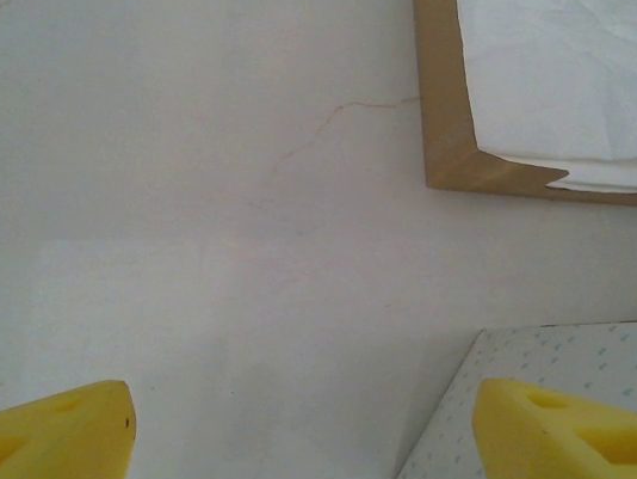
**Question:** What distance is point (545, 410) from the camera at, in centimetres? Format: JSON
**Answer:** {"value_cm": 8}

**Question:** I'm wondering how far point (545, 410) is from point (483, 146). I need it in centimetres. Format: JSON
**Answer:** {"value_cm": 21}

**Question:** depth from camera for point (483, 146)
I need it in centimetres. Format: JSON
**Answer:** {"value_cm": 27}

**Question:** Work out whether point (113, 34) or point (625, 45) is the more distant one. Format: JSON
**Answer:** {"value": "point (625, 45)"}

